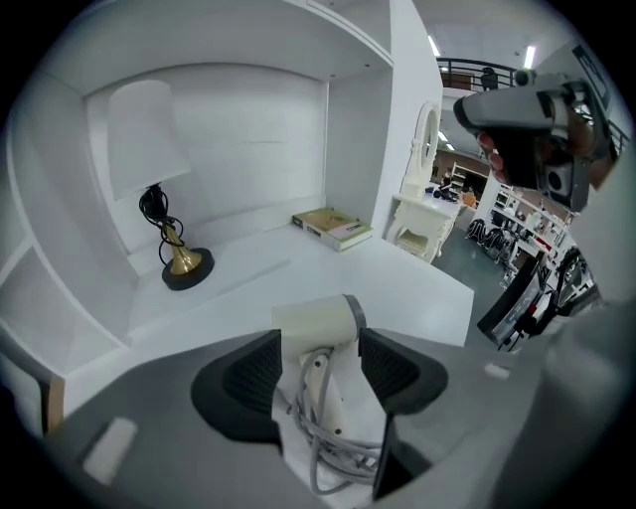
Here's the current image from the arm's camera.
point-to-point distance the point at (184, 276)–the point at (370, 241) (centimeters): 50.6
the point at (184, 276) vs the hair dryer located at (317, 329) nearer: hair dryer located at (317, 329)
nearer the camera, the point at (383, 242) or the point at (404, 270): point at (404, 270)
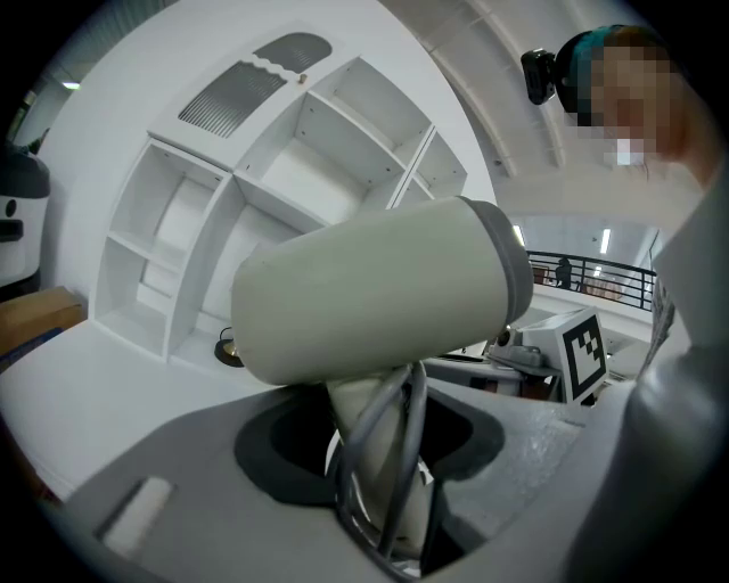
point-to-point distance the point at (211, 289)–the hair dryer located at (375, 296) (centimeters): 70.2
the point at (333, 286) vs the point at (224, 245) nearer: point at (333, 286)
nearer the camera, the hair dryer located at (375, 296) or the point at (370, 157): hair dryer located at (375, 296)
